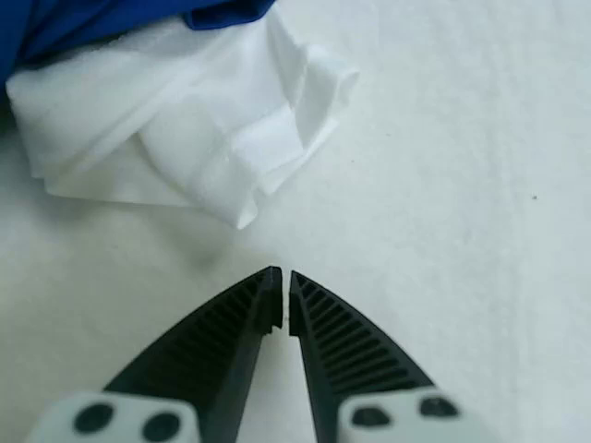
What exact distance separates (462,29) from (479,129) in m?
0.04

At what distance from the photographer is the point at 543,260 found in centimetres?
14.2

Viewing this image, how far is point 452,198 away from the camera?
0.14 meters

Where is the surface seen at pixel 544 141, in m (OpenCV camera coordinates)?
(0.083, -0.028, 0.145)

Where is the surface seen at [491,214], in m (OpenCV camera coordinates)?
(0.064, -0.002, 0.143)

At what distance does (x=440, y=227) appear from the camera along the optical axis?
0.467 feet

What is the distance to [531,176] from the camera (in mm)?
144

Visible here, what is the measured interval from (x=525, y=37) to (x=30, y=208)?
7.17 inches

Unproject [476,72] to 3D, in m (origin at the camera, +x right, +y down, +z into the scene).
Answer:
(0.060, -0.052, 0.146)

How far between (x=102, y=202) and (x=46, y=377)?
61mm

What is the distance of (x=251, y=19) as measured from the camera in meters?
0.15

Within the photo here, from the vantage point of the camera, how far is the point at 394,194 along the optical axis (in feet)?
0.47

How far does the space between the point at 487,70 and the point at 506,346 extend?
0.10 meters

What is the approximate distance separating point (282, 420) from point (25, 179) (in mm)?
118

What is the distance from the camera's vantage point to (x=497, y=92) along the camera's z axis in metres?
0.15

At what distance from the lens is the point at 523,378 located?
0.441 feet

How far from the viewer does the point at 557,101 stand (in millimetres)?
146
